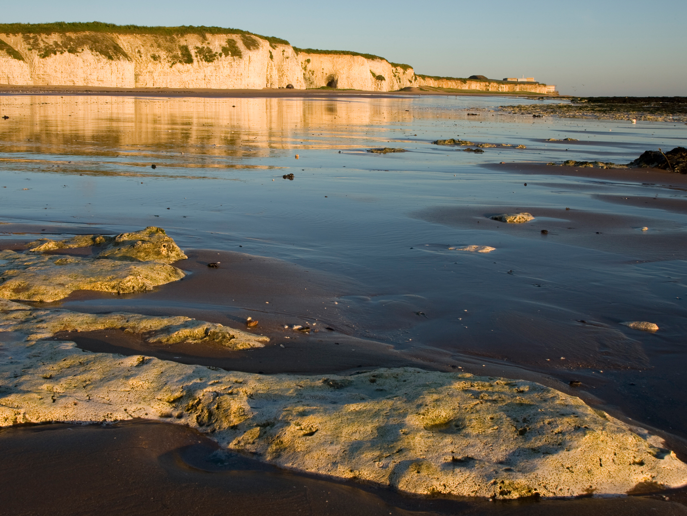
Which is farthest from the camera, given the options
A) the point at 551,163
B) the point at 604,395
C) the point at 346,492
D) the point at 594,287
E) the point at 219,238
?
the point at 551,163

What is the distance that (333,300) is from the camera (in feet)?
16.9

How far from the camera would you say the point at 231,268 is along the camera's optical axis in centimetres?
590

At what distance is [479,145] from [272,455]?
17.6m

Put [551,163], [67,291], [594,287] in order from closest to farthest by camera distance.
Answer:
[67,291] < [594,287] < [551,163]

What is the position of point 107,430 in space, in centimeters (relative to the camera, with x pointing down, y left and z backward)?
(84, 115, -289)

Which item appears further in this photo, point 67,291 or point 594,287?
point 594,287

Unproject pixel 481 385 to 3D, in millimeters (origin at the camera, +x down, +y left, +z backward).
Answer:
(702, -755, -3418)

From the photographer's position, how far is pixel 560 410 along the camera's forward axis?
3152 millimetres

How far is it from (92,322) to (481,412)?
105 inches

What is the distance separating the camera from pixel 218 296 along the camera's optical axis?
5.10 m

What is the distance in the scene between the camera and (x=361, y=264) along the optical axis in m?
6.32

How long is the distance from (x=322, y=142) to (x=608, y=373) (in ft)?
51.0

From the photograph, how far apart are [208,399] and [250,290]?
7.27 ft

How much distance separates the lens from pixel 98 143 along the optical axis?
51.4 feet

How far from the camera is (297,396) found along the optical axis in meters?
3.19

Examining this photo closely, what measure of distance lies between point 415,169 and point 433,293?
851 centimetres

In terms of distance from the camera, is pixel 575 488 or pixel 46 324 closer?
pixel 575 488

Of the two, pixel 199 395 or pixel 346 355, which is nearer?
pixel 199 395

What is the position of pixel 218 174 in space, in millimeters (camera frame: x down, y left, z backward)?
(-1609, 2436, -11652)

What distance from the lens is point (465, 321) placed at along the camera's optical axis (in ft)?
15.9

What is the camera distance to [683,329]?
16.1 feet

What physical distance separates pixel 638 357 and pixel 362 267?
2674 millimetres
